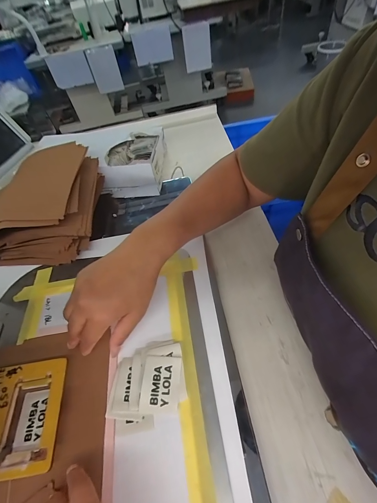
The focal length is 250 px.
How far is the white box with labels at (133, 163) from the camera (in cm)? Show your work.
Edge pixels: (132, 132), (132, 198)
Actual size: about 14.7 cm
Size in the image = 198 - 132 = 66 px
Depth = focal length * actual size / size in the image = 250 * 14.7 / 66 = 55.7 cm
